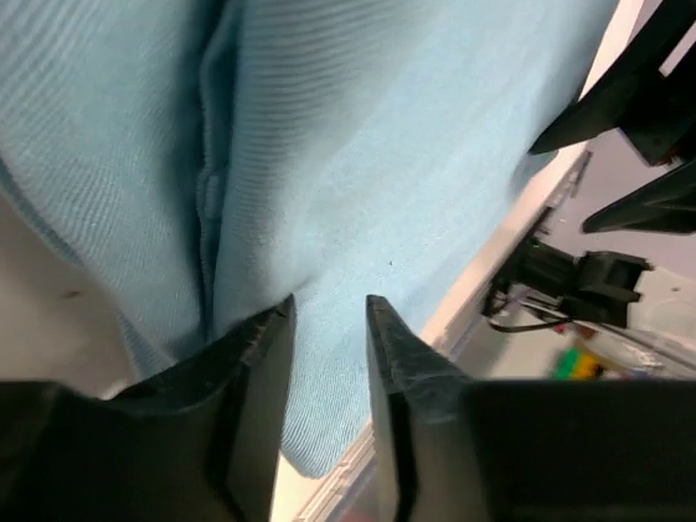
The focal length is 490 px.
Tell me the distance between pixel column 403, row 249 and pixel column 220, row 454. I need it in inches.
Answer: Just about 6.6 in.
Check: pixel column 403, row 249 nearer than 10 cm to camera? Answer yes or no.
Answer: no
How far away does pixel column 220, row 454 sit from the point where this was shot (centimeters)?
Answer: 6.8 cm.
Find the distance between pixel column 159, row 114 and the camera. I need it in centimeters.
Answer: Somewhere near 9.7 cm.
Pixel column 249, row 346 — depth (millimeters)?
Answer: About 99 mm from the camera.
